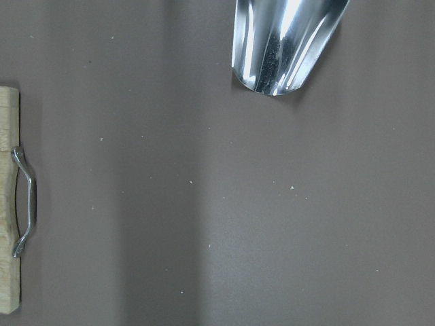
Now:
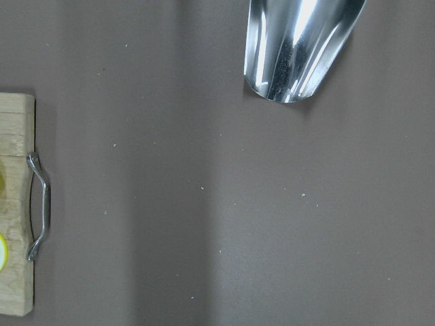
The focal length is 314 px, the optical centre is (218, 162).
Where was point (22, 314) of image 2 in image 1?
[8, 312]
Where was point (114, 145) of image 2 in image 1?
[101, 139]
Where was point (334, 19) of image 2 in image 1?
[321, 10]
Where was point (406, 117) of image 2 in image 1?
[393, 110]
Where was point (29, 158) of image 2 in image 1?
[14, 153]
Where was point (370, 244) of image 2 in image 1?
[359, 236]
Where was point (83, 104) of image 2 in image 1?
[69, 97]
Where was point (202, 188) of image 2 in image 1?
[190, 182]
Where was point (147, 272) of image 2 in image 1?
[136, 267]
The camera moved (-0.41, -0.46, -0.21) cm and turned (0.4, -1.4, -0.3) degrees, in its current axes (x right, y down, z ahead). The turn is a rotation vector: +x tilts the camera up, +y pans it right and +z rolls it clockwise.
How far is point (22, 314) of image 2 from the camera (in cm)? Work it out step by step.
Match in image 1: (8, 312)
Lens distortion: small
Without the rotation = (8, 312) rotated by (-0.4, 1.4, 0.3) degrees = (17, 311)
Disparity in x = 17 − 22 = -5 px, too small to triangulate
Depth by eye ≈ 34.4 cm
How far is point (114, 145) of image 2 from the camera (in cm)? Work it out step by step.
Match in image 1: (101, 139)
Lens distortion: small
Without the rotation = (101, 139) rotated by (-0.4, 1.4, 0.3) degrees = (110, 141)
Disparity in x = 110 − 114 = -4 px, too small to triangulate
Depth by eye ≈ 33.6 cm
